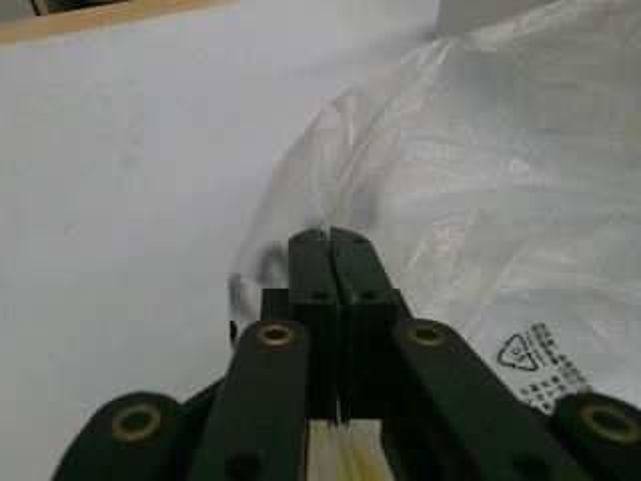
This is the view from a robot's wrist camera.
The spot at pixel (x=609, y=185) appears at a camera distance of 24.9cm.
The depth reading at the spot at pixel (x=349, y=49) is 34.7cm.
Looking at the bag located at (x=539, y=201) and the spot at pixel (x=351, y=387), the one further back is the bag located at (x=539, y=201).
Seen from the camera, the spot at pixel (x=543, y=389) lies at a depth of 17.7cm.
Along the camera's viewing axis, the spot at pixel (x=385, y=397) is 8.5cm out.
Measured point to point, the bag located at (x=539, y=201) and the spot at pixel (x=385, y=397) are 19.3cm apart.
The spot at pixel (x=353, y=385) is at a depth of 8.5cm.
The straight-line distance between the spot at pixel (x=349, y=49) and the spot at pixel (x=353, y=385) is 31.8cm.
